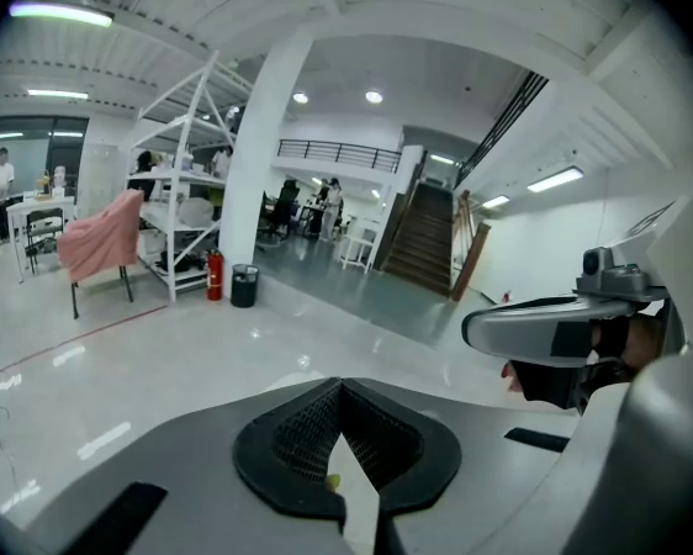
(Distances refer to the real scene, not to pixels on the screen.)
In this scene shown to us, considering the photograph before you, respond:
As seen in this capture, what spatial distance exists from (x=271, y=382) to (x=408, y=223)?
4031 mm

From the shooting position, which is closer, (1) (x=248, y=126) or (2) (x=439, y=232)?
(1) (x=248, y=126)

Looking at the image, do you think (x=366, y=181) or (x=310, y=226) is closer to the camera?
(x=310, y=226)

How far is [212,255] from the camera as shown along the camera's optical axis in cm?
130.0

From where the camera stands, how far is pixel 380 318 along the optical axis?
1408mm

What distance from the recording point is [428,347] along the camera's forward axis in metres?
1.199

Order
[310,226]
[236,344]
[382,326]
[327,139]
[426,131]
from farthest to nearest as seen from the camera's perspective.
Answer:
1. [327,139]
2. [426,131]
3. [310,226]
4. [382,326]
5. [236,344]

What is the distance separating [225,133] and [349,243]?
187.3cm

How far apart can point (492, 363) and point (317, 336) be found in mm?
1426

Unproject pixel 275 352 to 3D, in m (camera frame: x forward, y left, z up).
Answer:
(1.117, 0.464, -0.490)

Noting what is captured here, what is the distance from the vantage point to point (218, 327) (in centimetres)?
113.0

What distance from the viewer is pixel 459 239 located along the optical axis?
3763 millimetres

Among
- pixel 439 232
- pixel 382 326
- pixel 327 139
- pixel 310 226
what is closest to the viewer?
pixel 382 326

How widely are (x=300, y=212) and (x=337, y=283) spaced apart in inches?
116.24

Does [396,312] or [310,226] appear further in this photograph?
[310,226]

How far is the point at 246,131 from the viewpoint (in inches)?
45.44

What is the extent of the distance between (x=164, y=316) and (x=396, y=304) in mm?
1983

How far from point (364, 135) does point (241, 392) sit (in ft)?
25.513

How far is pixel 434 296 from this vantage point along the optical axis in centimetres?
253.2

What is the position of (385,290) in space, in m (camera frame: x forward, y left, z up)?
(2.097, -0.442, -0.145)

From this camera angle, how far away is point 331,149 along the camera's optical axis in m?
6.287

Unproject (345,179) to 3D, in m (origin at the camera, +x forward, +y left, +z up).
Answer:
(6.512, -0.004, 3.635)

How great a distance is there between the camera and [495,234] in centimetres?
414.7
